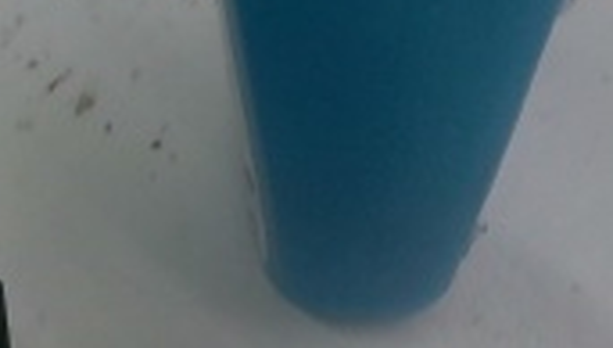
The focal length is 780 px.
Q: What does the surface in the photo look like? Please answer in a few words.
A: Whitish with dark specks
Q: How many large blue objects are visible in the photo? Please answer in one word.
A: One
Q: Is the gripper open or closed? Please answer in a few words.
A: It cannot be determined
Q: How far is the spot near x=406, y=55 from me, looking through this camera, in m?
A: 0.090
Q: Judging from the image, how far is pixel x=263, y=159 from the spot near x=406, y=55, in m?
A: 0.034
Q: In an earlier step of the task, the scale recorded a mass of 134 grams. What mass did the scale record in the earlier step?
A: The scale recorded a mass of 134 grams.
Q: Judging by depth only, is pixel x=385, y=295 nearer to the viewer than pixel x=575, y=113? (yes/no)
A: yes
